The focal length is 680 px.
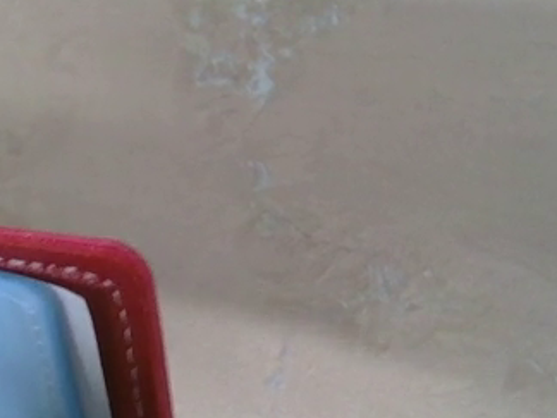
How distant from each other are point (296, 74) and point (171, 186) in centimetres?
7.6

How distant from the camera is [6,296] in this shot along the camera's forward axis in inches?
3.01

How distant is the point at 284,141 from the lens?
0.300 metres

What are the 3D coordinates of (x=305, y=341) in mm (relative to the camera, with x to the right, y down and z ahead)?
(10, 54, 275)

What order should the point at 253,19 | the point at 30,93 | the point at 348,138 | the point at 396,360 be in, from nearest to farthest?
the point at 396,360 < the point at 348,138 < the point at 253,19 < the point at 30,93

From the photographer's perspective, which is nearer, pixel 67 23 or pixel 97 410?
pixel 97 410

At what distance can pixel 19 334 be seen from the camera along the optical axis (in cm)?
7.9

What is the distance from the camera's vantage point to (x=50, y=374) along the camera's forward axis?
8.0cm

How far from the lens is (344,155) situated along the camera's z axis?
0.950 ft

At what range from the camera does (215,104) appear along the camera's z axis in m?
0.316

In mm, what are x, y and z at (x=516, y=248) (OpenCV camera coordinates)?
(87, 15, 258)

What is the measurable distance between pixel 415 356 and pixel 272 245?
7.4 centimetres

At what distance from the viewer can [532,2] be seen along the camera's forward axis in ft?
0.917

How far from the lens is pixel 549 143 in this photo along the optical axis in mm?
264

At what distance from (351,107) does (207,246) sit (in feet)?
0.284

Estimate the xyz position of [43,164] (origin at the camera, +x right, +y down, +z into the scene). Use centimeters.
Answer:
(-12.2, -2.3, 34.1)

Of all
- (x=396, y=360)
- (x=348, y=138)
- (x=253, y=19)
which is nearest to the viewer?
(x=396, y=360)

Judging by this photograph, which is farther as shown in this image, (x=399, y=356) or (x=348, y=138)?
(x=348, y=138)

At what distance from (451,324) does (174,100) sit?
0.533 ft

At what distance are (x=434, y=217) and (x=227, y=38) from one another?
0.426 feet

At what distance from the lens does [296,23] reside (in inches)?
12.31
